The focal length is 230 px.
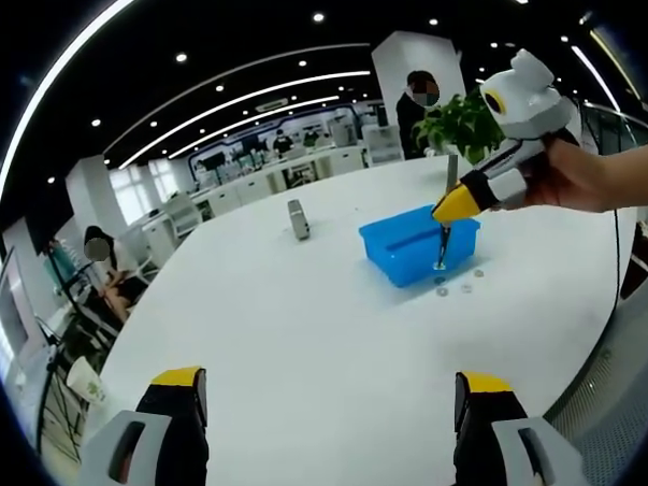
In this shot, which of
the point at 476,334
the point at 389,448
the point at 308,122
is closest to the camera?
the point at 389,448

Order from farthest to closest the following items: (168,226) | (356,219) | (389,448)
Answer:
(168,226), (356,219), (389,448)

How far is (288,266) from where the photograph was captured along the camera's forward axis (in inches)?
16.78

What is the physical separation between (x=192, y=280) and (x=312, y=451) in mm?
485

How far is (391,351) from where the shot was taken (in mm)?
210

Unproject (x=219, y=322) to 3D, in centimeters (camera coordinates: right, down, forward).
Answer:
(-17.0, 12.4, 32.4)

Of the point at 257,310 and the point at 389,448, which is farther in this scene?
the point at 257,310

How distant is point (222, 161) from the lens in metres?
4.789

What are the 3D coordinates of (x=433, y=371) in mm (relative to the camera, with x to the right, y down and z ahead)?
(105, 121, 173)

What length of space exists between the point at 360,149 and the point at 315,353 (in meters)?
2.829

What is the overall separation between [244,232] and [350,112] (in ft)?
16.938

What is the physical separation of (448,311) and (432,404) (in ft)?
0.394

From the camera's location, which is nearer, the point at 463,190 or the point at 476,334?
the point at 463,190

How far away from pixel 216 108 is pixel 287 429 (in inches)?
204.29

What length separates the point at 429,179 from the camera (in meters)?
0.734

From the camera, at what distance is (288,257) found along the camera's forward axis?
0.458 m

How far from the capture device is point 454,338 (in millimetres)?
197

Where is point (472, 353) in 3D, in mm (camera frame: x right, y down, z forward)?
(149, 108, 173)

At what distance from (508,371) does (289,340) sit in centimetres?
25.3

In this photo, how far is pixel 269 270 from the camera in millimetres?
433

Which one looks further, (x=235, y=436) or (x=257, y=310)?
(x=257, y=310)

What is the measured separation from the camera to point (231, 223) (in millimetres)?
849

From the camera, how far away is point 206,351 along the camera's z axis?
27.0cm
